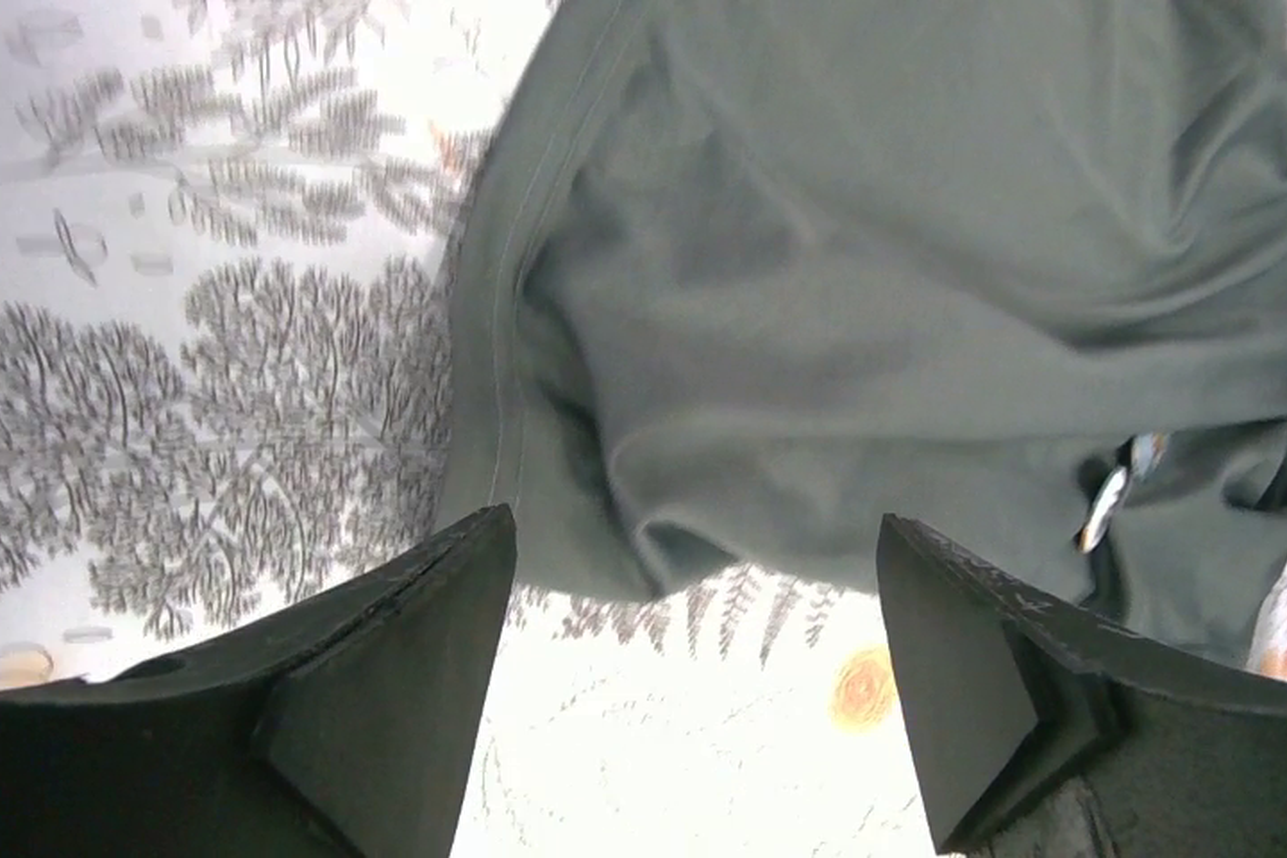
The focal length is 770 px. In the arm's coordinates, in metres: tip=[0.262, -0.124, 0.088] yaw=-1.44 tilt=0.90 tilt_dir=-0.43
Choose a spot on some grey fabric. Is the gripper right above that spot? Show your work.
Grey fabric: at (916, 260)
Where the gripper would land: (553, 474)
Error right in the picture ≈ 0.129 m
Error up in the picture ≈ 0.062 m
Picture right, in the arm's axes = (cos(yaw), sin(yaw)) = (cos(-1.44), sin(-1.44)) = (0.130, -0.991)
Picture up, in the arm's axes = (-sin(yaw), cos(yaw)) = (0.991, 0.130)
Move = error right × picture right + error up × picture up = 0.129 × (0.130, -0.991) + 0.062 × (0.991, 0.130) = (0.078, -0.120) m
Goal = tip + move = (0.262, -0.124) + (0.078, -0.120) = (0.340, -0.244) m
Length of the move = √(0.078² + (-0.120)²) = 0.143 m
Lined up (within 0.02 m)? 0.143 ≥ 0.02, so no
